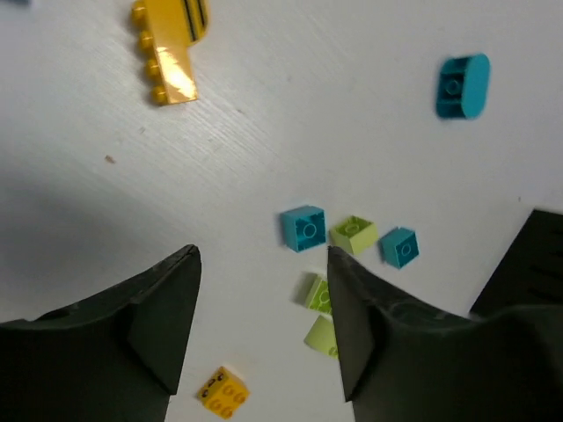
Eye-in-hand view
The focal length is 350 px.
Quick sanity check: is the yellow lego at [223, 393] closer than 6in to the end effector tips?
No
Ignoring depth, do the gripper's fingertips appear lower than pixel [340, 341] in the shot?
No
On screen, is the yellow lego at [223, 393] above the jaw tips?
No
